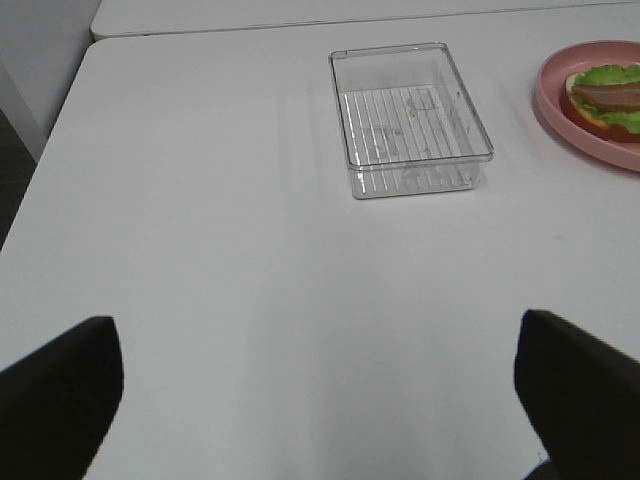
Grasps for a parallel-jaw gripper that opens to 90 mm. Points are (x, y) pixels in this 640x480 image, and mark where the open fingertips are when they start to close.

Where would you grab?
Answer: [[434, 110], [478, 108]]

